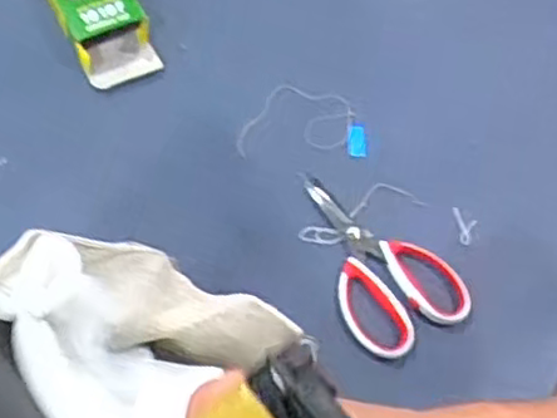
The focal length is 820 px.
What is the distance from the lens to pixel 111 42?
32.85 inches

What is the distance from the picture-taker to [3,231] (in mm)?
770

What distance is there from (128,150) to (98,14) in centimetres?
14.7

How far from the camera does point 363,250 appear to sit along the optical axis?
2.417 ft

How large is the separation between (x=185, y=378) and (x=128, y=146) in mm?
294

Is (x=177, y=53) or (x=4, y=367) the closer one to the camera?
(x=4, y=367)

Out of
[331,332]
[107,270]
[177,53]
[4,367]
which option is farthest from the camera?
[177,53]

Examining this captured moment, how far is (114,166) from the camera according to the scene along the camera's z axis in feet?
2.592

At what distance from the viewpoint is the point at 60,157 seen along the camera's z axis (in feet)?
2.582

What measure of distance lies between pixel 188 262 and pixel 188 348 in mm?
204

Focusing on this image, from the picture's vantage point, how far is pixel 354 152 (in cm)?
80.6

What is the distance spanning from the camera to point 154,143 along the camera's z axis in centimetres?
79.3

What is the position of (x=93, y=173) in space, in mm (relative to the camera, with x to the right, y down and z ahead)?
(-179, -34, 789)

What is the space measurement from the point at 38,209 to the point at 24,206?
1.3cm

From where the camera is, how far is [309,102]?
0.815 meters

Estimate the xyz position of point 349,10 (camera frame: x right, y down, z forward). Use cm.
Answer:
(8.3, -23.3, 97.3)

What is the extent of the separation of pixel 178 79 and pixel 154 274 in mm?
300

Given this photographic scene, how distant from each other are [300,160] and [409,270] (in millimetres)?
152

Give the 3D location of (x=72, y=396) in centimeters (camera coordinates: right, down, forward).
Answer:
(-12.9, 11.7, 50.5)

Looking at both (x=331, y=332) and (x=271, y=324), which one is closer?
(x=271, y=324)

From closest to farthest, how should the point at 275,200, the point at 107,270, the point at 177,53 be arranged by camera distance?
the point at 107,270 → the point at 275,200 → the point at 177,53

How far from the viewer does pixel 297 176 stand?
783 mm

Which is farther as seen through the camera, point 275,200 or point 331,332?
point 275,200
